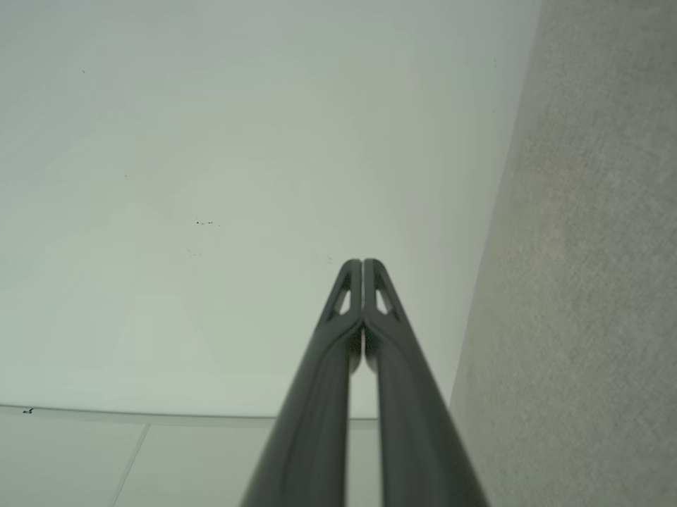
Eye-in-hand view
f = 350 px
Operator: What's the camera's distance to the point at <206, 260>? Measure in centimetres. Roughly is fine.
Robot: I'd estimate 59 centimetres.
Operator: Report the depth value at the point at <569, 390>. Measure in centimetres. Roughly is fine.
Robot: 21 centimetres.
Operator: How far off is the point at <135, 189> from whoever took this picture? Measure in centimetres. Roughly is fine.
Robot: Somewhere near 53 centimetres.
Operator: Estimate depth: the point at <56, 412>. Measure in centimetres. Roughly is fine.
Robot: 81 centimetres or so.
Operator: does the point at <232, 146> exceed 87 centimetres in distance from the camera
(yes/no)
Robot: No.
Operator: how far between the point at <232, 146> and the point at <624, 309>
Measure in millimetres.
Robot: roughly 477 millimetres
